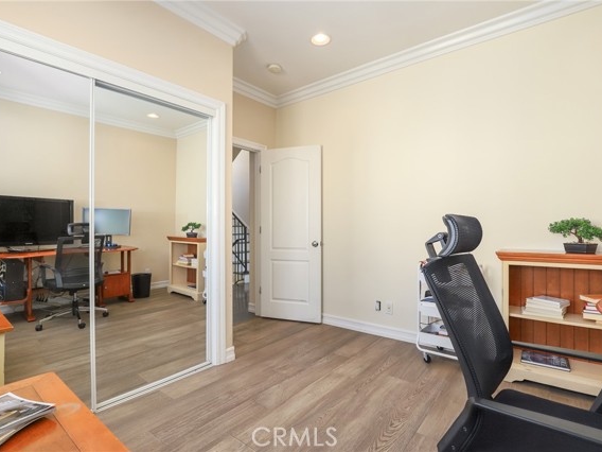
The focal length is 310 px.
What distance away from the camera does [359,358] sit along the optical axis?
2.83m

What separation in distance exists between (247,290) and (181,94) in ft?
12.8

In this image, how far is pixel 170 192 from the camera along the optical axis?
257 cm

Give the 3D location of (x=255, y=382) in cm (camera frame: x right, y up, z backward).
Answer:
(-34, -120, -238)

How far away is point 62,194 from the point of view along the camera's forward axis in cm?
201

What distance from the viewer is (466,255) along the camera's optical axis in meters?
1.31

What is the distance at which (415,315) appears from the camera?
124 inches

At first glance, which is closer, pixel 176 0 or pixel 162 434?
pixel 162 434

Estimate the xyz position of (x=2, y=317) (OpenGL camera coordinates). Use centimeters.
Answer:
(-169, -52, -178)

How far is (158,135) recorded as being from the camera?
99.2 inches

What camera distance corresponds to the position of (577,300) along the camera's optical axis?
2.37m

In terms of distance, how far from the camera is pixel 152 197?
2.47 meters

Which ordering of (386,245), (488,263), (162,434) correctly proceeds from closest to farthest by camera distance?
(162,434) → (488,263) → (386,245)

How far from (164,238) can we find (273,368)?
1421 mm

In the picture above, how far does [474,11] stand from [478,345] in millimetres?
2776

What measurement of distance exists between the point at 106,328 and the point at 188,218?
1014 mm

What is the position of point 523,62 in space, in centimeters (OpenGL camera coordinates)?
(190, 140, -260)

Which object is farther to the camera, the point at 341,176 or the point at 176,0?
the point at 341,176

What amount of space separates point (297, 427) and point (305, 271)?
2.13 m

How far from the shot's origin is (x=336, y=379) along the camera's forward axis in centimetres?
242

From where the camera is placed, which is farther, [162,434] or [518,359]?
[518,359]

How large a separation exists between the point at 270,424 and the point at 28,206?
6.53ft

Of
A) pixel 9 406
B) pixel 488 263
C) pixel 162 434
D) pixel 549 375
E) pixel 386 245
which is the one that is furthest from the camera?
pixel 386 245
